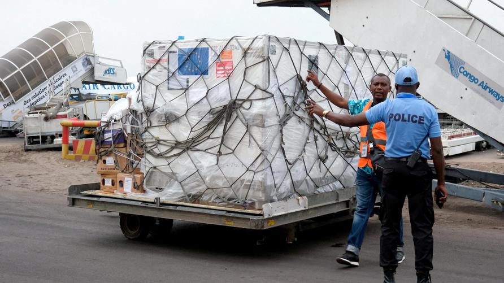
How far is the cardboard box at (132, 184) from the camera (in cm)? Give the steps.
Endpoints: (116, 183), (143, 183)
True size ≈ 34.6 cm
Apparent size = 143 − 116 = 27 px
Focal length ≈ 590 px
Distance = focal length × true size / apparent size = 590 × 34.6 / 27 = 756.1 cm
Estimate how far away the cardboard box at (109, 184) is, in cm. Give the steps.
Endpoints: (108, 173), (108, 192)
True size ≈ 25.3 cm
Apparent size = 192 − 173 = 19 px
Distance = focal length × true size / apparent size = 590 × 25.3 / 19 = 785.6 cm
